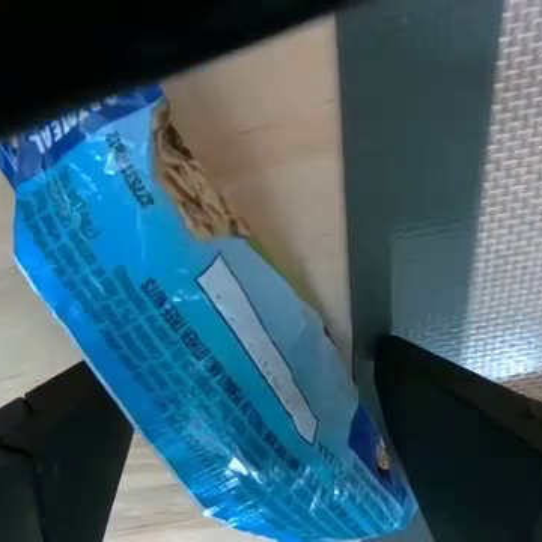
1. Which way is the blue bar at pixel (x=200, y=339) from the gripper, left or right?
left
